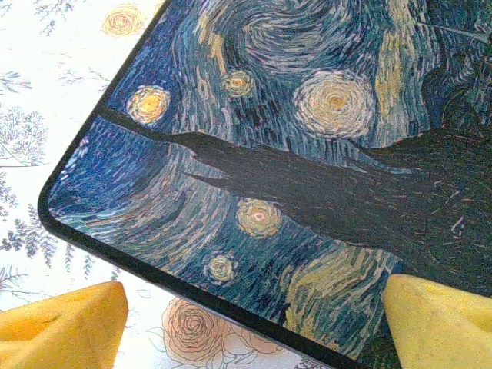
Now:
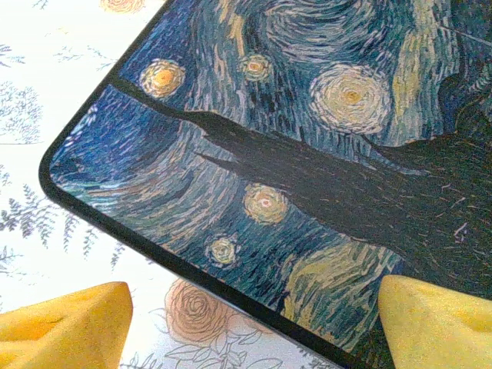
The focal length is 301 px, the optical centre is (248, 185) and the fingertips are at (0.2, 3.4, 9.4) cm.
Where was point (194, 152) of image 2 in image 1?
[185, 173]
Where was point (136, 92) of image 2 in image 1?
[124, 120]
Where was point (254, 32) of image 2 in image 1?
[233, 49]
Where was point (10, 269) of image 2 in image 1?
[15, 288]
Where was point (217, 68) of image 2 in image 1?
[200, 88]
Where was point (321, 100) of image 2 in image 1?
[305, 108]
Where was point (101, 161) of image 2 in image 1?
[95, 191]
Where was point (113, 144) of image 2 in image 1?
[106, 173]
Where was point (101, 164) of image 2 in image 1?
[96, 194]
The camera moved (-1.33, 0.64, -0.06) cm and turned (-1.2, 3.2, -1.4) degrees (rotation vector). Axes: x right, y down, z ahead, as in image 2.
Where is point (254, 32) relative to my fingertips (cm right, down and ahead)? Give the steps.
In image 1: (233, 49)
Lens distortion: small
Without the rotation = (233, 49) rotated by (1.2, -3.2, 1.4) degrees = (219, 40)
Disparity in x = 219 - 254 = -35 px
Pixels from centre = 219 - 248 = -29 px
Depth = (focal length · move right - pixels from centre · move ahead) / disparity = (301 · (-1.33) - (-29) · (-0.06)) / (-35) = (-400.33 - 1.74) / (-35) = -402.07 / (-35) = 11.5 cm
Right of the camera = (x - centre x) · depth / focal length = (254 - 248) · 11.5 / 301 = 0.2 cm
Down from the camera = (y - centre y) · depth / focal length = (32 - 185) · 11.5 / 301 = -5.8 cm
Offset = (right, down, depth) - fingertips = (0.2, -5.8, 11.5) - (0.2, 3.4, 9.4) = (0.0, -9.2, 2.1) cm
Between the fingers? no
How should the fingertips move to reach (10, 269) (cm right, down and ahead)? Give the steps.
In image 1: (15, 288)
Lens distortion: small
Without the rotation = (15, 288) rotated by (1.2, -3.2, 1.4) degrees = (-14, 280)
Disparity in x = -14 - 10 = -24 px
Pixels from centre = -14 - 248 = -262 px
Depth = (focal length · move right - pixels from centre · move ahead) / disparity = (301 · (-1.33) - (-262) · (-0.06)) / (-24) = (-400.33 - 15.72) / (-24) = -416.05 / (-24) = 17.3 cm
Right of the camera ≈ -13.9 cm
Down from the camera ≈ 4.9 cm
Offset = (right, down, depth) - fingertips = (-13.9, 4.9, 17.3) - (0.2, 3.4, 9.4) = (-14.1, 1.5, 7.9) cm
Between the fingers? no
